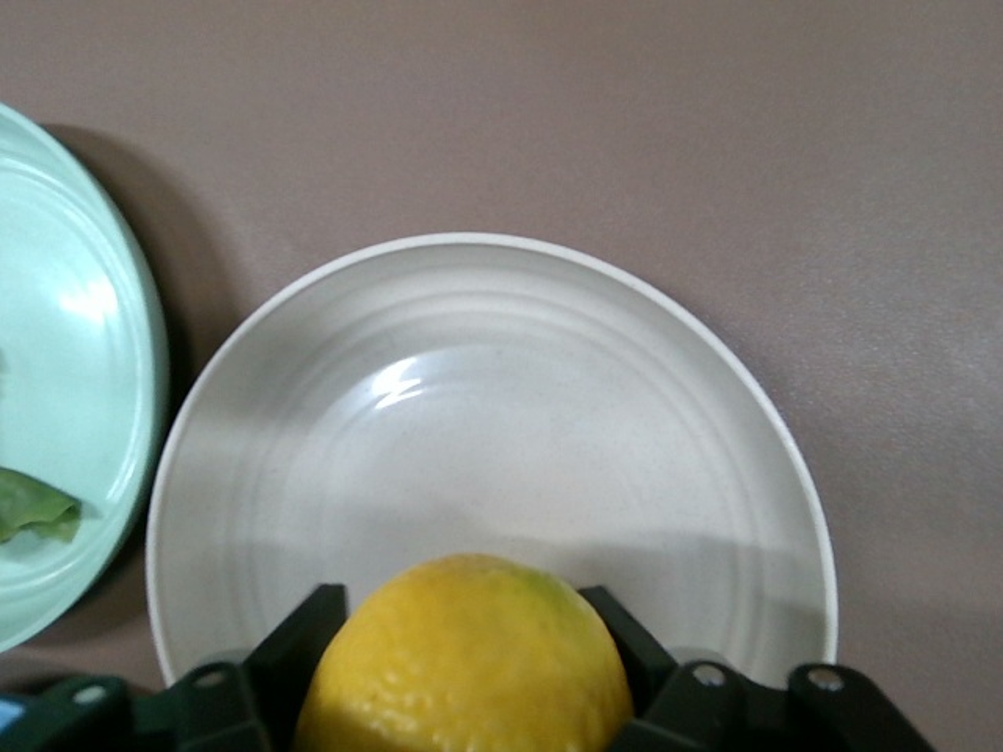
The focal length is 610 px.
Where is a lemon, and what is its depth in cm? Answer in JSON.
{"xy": [475, 654], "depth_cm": 10.4}
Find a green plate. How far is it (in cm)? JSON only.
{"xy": [82, 317], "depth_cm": 21.9}
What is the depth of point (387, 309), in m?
0.185
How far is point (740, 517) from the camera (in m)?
0.166
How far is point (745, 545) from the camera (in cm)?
16.6
